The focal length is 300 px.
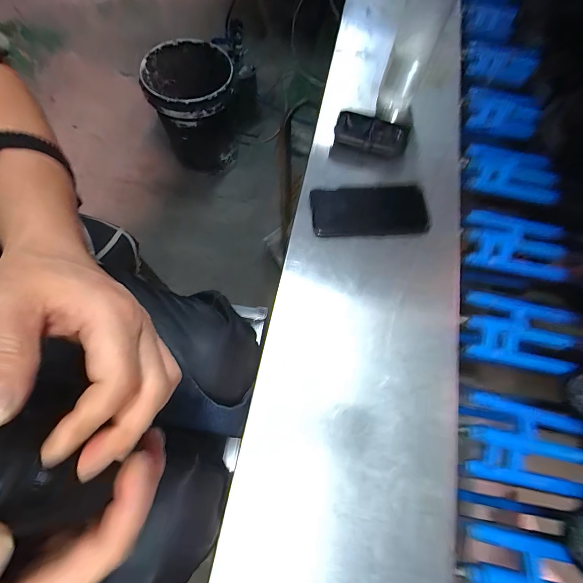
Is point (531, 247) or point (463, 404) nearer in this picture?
point (463, 404)

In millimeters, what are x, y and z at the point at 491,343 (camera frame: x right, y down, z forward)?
(273, 71, 411)

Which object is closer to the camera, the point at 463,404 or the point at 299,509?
the point at 299,509

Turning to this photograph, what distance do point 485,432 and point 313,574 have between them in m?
0.25

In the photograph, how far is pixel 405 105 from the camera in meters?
0.52

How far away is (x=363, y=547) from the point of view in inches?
11.64

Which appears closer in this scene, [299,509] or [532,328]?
[299,509]

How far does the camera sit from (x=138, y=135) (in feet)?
4.59

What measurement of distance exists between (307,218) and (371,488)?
32.7 centimetres

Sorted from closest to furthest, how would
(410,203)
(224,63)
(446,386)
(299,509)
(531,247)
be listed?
(299,509), (446,386), (410,203), (531,247), (224,63)

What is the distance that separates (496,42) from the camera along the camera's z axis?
696 mm

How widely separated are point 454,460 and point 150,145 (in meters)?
1.57

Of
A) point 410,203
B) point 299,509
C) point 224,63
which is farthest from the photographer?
point 224,63

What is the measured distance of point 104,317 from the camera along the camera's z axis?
0.520 feet

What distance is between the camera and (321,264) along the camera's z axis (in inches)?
15.68

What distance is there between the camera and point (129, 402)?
0.524 feet

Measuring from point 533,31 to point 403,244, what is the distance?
0.72m

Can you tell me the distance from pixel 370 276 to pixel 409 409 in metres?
0.17

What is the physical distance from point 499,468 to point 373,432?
0.17 m

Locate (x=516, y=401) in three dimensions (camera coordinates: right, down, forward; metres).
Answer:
(0.293, 0.144, 0.393)

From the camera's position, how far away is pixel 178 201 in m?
1.31

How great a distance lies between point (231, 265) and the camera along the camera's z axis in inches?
48.53

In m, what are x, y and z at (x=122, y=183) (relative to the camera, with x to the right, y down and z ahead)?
(-0.724, -0.464, 1.287)
